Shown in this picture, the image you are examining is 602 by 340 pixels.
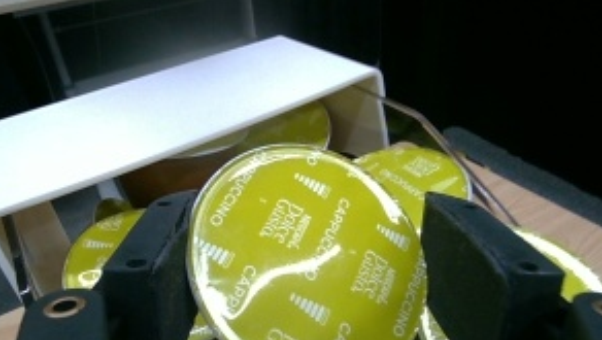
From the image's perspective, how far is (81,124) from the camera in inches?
5.77

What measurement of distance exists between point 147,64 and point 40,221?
1.782 m

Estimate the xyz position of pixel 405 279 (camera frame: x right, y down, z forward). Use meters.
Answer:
(0.019, 0.020, 0.083)

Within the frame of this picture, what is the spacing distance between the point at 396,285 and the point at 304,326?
0.020 meters

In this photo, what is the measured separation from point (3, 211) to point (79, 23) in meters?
1.737

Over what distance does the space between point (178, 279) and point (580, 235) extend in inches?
18.90

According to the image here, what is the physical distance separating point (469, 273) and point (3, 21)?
159.6 cm

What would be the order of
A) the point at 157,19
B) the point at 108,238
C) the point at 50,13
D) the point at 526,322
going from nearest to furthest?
the point at 526,322
the point at 108,238
the point at 50,13
the point at 157,19

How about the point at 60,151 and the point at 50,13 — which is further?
the point at 50,13

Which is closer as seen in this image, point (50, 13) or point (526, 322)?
point (526, 322)

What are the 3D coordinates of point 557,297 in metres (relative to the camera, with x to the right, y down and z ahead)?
(0.039, 0.020, 0.070)

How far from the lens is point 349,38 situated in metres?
2.199

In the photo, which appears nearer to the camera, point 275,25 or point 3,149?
point 3,149

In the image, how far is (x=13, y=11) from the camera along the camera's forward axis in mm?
1087

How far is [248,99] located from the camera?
0.510 feet

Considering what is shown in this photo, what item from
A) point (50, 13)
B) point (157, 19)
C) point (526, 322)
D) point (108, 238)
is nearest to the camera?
point (526, 322)

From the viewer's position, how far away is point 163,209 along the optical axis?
85 mm

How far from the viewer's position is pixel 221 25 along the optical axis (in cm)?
188.9

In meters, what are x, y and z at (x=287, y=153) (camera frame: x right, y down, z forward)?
(-0.003, -0.003, 0.087)

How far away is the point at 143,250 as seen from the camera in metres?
0.070

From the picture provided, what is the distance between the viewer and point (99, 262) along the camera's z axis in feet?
0.406

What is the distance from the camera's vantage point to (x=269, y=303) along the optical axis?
7.3 cm

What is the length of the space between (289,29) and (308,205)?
221.6cm
